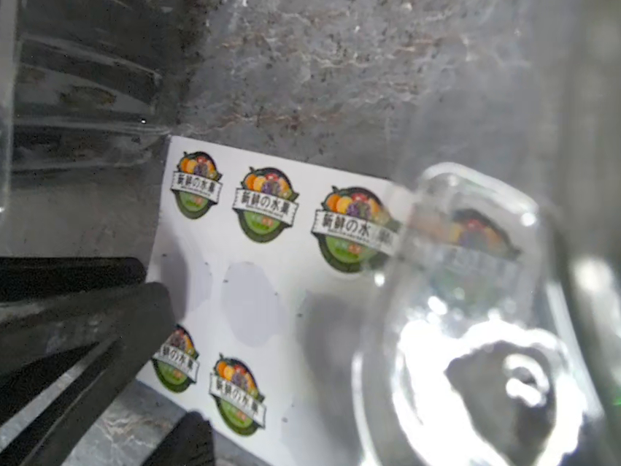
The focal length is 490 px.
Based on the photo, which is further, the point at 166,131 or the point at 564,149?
the point at 166,131

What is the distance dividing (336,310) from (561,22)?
7.9 centimetres

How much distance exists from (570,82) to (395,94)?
3.9 cm

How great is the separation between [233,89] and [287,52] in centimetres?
2.1

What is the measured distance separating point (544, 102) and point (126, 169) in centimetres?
13.5

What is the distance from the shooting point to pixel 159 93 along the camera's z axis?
156 mm

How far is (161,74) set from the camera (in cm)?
15.4

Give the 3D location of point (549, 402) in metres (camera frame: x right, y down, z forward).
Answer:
(0.046, 0.030, 0.094)

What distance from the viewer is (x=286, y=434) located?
0.441 feet

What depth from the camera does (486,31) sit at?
9.7 centimetres

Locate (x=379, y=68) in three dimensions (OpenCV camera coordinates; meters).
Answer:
(0.017, -0.037, 0.113)

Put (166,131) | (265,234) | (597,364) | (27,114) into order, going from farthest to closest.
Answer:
(166,131)
(265,234)
(27,114)
(597,364)

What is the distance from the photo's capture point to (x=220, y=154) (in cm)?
14.5

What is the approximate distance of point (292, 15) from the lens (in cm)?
12.8

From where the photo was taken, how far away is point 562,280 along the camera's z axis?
0.298 feet

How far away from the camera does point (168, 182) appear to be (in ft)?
0.522

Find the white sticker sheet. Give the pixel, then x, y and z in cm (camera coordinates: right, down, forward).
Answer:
(255, 300), at (-1.4, 1.6, 13.9)

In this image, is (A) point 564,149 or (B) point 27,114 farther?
(B) point 27,114
